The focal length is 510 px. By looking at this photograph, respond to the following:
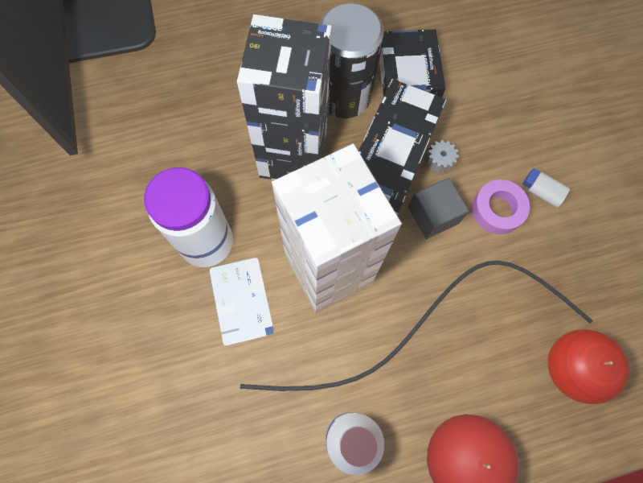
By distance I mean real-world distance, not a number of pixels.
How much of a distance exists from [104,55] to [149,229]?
23.9 cm

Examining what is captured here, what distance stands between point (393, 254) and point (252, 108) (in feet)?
0.74

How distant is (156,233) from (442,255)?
1.049 ft

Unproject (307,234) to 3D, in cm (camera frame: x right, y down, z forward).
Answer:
(-1.0, -0.5, 36.4)

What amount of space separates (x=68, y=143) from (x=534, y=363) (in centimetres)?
51.7

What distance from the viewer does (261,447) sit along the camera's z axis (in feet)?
1.67

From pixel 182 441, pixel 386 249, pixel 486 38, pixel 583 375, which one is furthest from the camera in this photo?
pixel 486 38

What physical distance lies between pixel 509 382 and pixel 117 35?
2.009 ft

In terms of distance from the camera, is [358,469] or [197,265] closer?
[358,469]

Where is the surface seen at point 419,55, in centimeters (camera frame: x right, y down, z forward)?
(11.7, -22.2, 61.6)

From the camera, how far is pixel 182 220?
0.44 m

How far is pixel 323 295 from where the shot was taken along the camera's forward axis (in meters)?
0.47

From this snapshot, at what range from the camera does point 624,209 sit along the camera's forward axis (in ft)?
1.94

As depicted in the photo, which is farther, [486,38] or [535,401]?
[486,38]

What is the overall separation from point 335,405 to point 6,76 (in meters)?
0.41

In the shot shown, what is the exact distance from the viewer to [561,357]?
0.49 metres

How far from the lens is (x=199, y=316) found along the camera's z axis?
0.55 m

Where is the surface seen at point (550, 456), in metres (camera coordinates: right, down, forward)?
(0.228, 0.214, 0.511)

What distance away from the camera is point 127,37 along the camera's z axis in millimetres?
639

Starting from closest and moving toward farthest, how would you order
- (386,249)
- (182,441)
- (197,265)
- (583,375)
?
(386,249)
(583,375)
(182,441)
(197,265)

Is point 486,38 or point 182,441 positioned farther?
point 486,38

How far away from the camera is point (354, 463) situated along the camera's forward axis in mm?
411

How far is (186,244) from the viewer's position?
0.48 metres
